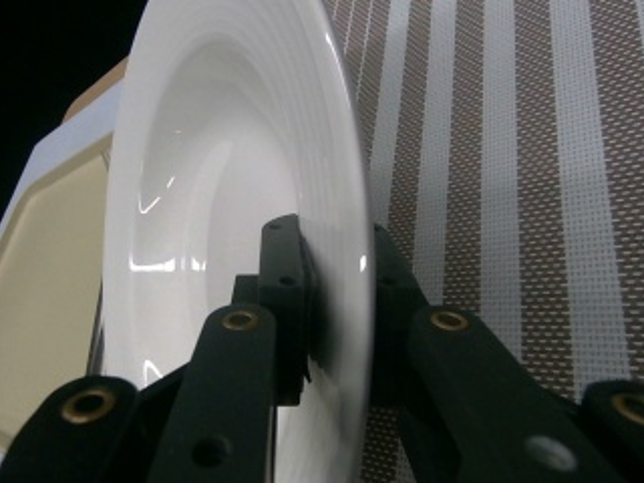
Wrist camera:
Query: Estimate how far from the lens the spot at x=636, y=57 is.
Result: around 0.134 m
Query: What's the 3D distance the spot at x=162, y=248 to the spot at x=81, y=351?
Result: around 0.122 m
Query: Find out if the spot at x=162, y=248 is farther than 0.5 m from the camera
Write 1 for yes and 0 for no.
Result: 0
Query: Estimate the camera's range to the spot at x=61, y=325.
Result: around 0.314 m
Query: What distance separates the spot at x=184, y=232 from the camera?
Result: around 0.210 m
